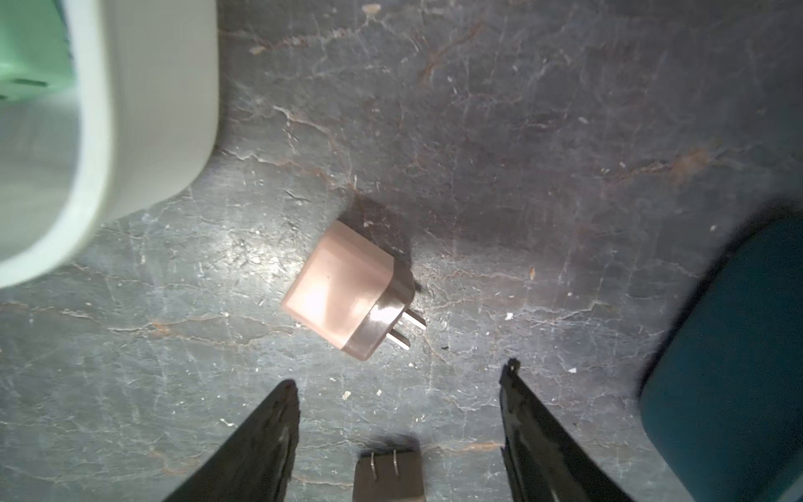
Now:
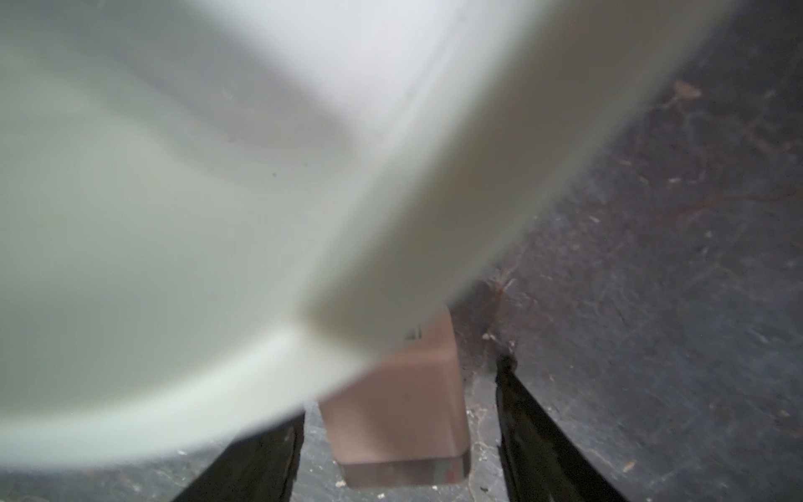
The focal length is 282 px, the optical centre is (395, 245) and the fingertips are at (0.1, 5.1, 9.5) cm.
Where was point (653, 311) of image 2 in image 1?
[456, 148]
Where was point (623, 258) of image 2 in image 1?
[410, 125]
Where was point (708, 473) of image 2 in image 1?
[593, 247]
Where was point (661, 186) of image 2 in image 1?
[399, 68]
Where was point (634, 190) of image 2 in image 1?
[385, 79]
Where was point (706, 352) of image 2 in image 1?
[513, 156]
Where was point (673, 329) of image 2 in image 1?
[478, 152]
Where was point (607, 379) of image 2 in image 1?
[463, 211]
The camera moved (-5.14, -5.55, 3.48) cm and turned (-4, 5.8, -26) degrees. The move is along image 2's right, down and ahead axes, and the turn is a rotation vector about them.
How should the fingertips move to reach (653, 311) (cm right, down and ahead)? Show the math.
In image 1: (456, 148)
Lens distortion: small
Without the rotation = (456, 148) rotated by (4, -5.8, 26) degrees = (469, 159)
Parallax in x = 469 - 653 = -184 px
Pixels from centre = 469 - 395 = 74 px
Depth = (focal length * move right - pixels from centre * move ahead) / parallax = (282 * (-5.14) - 74 * 3.48) / (-184) = (-1449.48 - 257.52) / (-184) = -1707 / (-184) = 9.3 cm
Right of the camera = (x - centre x) * depth / focal length = (653 - 395) * 9.3 / 282 = 8.5 cm
Down from the camera = (y - centre y) * depth / focal length = (311 - 245) * 9.3 / 282 = 2.2 cm
From the fingertips = (right, down, depth) - fingertips = (8.5, 2.2, 9.3) - (0.1, 5.1, 9.5) = (8.4, -2.9, -0.2) cm
Between the fingers? no
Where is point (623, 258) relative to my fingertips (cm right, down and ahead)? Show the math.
In image 1: (410, 125)
Lens distortion: small
Without the rotation = (410, 125) rotated by (4, -5.8, 26) degrees = (439, 116)
Parallax in x = 439 - 623 = -184 px
Pixels from centre = 439 - 395 = 44 px
Depth = (focal length * move right - pixels from centre * move ahead) / parallax = (282 * (-5.14) - 44 * 3.48) / (-184) = (-1449.48 - 153.12) / (-184) = -1602.6 / (-184) = 8.7 cm
Right of the camera = (x - centre x) * depth / focal length = (623 - 395) * 8.7 / 282 = 7.0 cm
Down from the camera = (y - centre y) * depth / focal length = (258 - 245) * 8.7 / 282 = 0.4 cm
From the fingertips = (right, down, depth) - fingertips = (7.0, 0.4, 8.7) - (0.1, 5.1, 9.5) = (6.9, -4.7, -0.8) cm
Between the fingers? no
